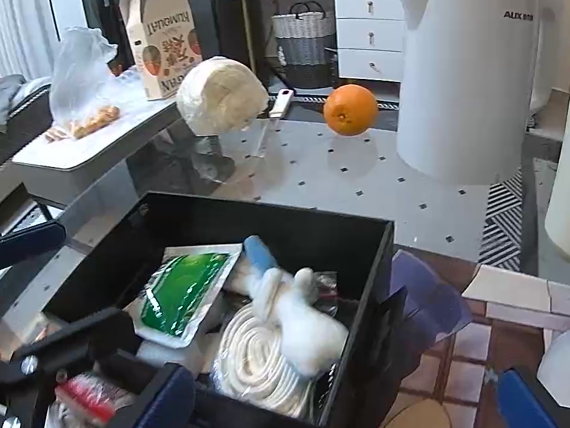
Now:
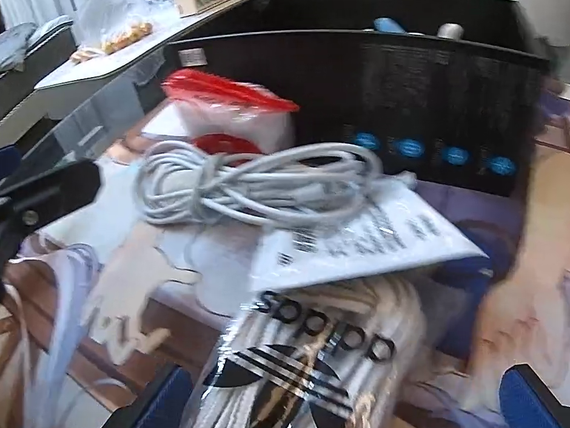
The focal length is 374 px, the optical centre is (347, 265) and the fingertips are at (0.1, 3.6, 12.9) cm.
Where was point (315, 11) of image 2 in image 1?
[191, 222]
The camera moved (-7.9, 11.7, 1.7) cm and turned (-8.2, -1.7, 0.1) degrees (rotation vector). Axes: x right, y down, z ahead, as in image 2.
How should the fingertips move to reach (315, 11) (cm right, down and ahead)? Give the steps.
In image 1: (191, 222)
Lens distortion: too large to triangulate
Estimated depth: about 22.0 cm
Right of the camera: about -2.3 cm
Down from the camera: about -18.1 cm
Offset = (right, down, depth) - fingertips = (-2.3, -18.1, 22.0) - (0.1, 3.6, 12.9) = (-2.4, -21.7, 9.1) cm
If I closed now, would that point be between the fingertips? no
